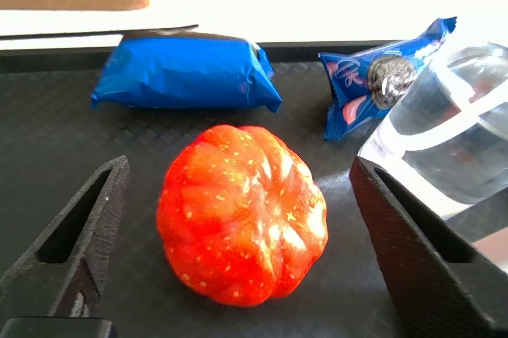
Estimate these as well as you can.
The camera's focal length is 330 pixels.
open gripper how much for the blue packet at <183, 70>, in cm? Roughly is fine. Reply in plain English.
That'd be about 5 cm.
distance from camera to the blue packet at <183, 70>, in cm? Roughly is fine. Reply in plain English.
Close to 20 cm.
The blue packet at <183, 70> to the dark tray at <2, 138>, how far, in cm? Roughly is fine. Reply in plain English.
Just about 12 cm.
What is the real-world size of the blue packet at <183, 70> at its longest, in cm? Roughly is fine. Reply in plain English.
It measures roughly 11 cm.
